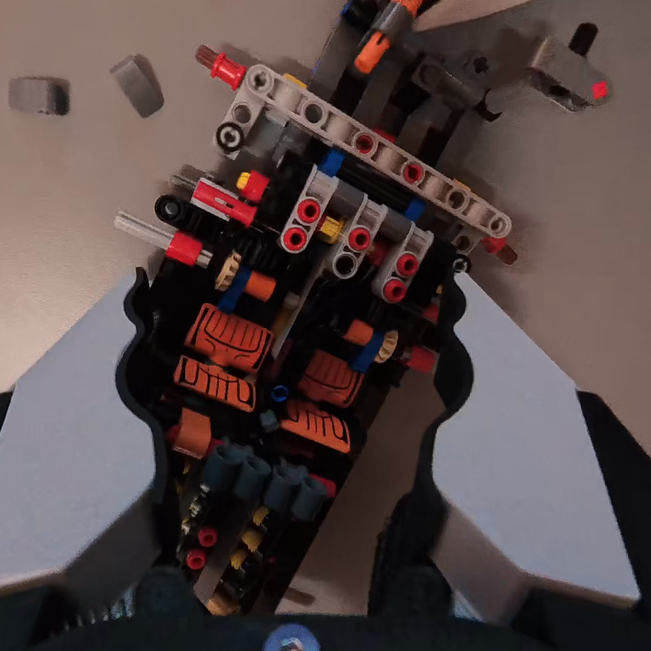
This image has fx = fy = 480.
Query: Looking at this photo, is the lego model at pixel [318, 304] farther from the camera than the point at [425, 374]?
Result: No.
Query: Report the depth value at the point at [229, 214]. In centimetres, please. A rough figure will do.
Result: Approximately 13 cm.
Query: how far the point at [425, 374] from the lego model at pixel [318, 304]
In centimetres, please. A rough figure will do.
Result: Approximately 7 cm.
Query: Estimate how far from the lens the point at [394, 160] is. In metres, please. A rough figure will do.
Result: Approximately 0.14 m.
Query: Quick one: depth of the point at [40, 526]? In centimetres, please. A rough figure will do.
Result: Approximately 6 cm.
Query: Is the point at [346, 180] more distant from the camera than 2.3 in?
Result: Yes.
